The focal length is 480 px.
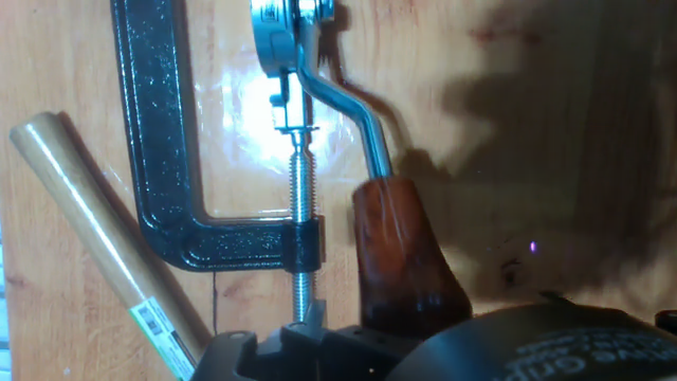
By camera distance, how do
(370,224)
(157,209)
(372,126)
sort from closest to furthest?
(370,224)
(372,126)
(157,209)

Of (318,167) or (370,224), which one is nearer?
(370,224)

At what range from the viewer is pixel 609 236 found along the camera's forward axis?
0.363 m

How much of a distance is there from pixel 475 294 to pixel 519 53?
0.183 meters

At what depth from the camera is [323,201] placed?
362 mm

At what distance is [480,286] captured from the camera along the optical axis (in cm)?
37.2

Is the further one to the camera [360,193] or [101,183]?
[101,183]

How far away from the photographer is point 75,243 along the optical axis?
371 mm

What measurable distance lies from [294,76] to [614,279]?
0.284 metres

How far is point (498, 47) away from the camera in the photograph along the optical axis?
340mm

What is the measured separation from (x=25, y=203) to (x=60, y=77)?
0.330ft

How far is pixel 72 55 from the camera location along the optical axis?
0.346 m

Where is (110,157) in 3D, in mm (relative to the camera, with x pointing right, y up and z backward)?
(-175, 26, -359)

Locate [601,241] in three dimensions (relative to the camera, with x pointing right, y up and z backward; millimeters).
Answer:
(194, -37, -364)

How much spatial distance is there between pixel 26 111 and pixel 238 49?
164 millimetres

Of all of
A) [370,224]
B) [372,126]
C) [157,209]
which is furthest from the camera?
[157,209]

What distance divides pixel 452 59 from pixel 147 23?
21.3 centimetres

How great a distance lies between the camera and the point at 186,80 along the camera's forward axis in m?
0.343

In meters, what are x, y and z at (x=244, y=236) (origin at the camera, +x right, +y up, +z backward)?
(-0.074, -0.033, -0.353)

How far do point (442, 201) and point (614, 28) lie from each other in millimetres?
169

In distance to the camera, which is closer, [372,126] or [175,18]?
[372,126]

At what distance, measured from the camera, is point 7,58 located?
0.347 m

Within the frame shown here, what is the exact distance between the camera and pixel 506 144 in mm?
353
